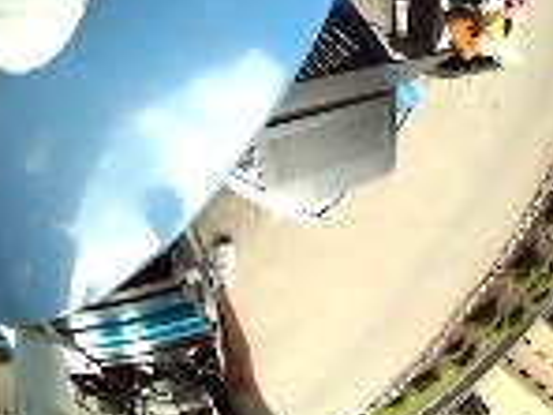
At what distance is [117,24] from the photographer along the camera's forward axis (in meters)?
0.15

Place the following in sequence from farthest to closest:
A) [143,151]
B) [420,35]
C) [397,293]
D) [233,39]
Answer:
1. [397,293]
2. [420,35]
3. [143,151]
4. [233,39]

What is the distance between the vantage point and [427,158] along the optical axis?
4.673 feet

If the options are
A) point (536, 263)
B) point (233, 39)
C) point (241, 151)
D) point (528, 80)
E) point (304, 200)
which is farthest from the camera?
point (536, 263)

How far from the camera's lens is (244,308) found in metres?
1.67

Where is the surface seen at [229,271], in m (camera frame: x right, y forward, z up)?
(-0.213, 1.350, -0.291)

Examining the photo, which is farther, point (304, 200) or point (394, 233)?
point (394, 233)

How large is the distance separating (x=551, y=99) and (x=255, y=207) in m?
2.73

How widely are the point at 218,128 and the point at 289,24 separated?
0.321 feet

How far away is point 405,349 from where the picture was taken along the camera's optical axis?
3663mm

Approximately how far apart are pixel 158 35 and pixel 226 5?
5.0 centimetres

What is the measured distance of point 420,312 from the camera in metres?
2.94

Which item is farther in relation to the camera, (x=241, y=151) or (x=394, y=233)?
(x=394, y=233)

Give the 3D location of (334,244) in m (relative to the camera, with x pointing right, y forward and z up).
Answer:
(0.307, 1.577, -0.211)

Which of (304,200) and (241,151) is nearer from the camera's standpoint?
(241,151)

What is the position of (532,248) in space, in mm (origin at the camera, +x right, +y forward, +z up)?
(3931, 3486, -1049)

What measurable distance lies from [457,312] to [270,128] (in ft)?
14.94

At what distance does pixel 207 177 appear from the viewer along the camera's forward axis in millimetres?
244

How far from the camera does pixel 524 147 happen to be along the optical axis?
1876 millimetres

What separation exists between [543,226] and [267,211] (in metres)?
4.53

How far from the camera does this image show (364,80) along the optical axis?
40.1 cm

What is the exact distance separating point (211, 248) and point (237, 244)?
11.6cm

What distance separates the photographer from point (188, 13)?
156 millimetres
